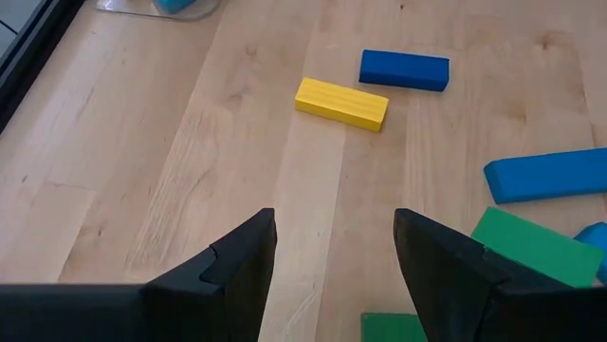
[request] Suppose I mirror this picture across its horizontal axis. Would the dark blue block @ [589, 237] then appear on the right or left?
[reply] right
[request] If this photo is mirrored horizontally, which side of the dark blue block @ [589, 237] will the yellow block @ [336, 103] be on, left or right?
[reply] right
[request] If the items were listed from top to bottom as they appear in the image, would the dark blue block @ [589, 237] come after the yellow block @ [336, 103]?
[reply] yes
